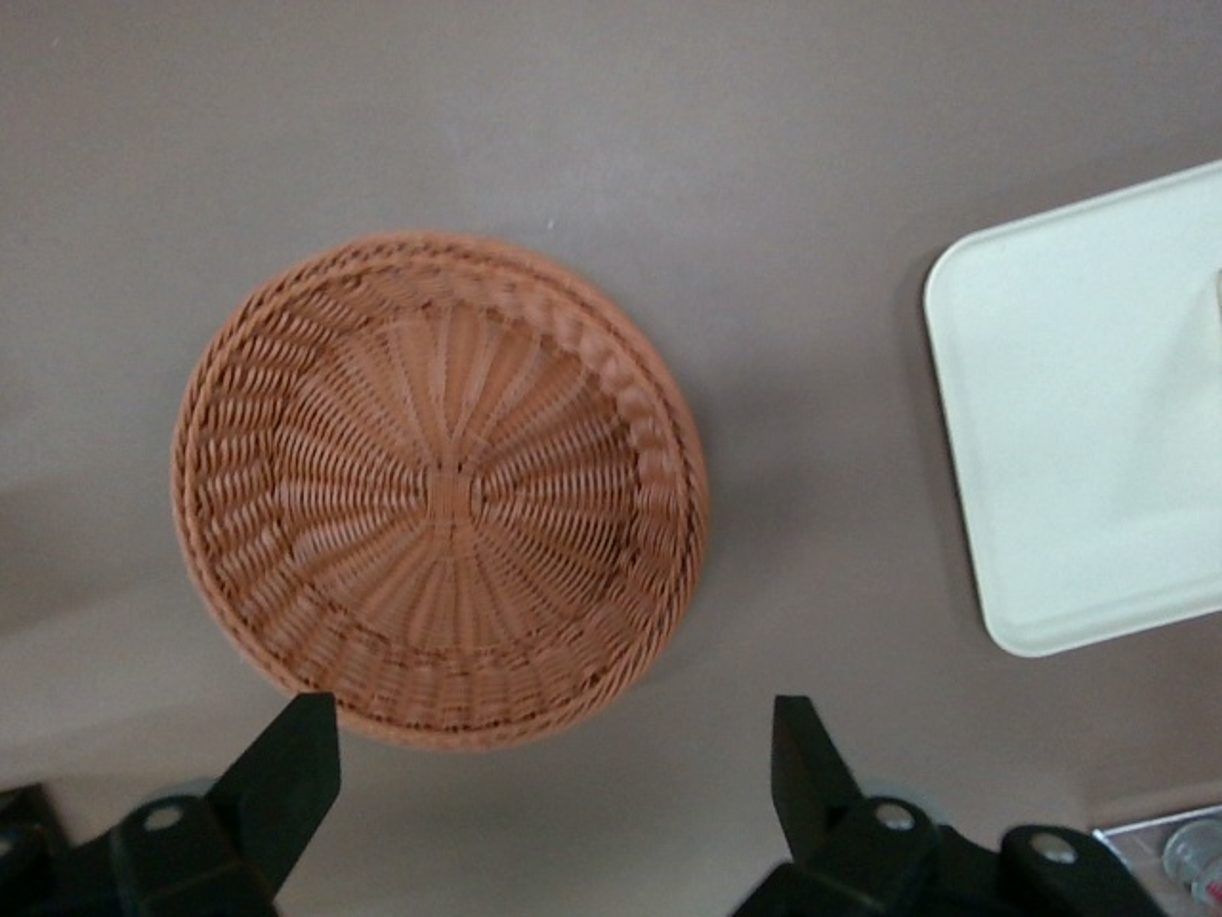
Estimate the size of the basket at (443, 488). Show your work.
Actual size ≈ 28.9 cm
Edges: (248, 299), (630, 681)
Size in the image = √((630 − 248)² + (681 − 299)²) = 540 px
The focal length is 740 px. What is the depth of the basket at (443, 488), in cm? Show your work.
Distance from the camera = focal length × actual size / size in the image = 740 × 28.9 / 540 = 39.6 cm
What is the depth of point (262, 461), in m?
0.432
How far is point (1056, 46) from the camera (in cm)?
39.3
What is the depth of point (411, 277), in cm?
38.6
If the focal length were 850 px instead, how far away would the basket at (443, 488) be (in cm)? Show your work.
Distance from the camera = focal length × actual size / size in the image = 850 × 28.9 / 540 = 45.5 cm
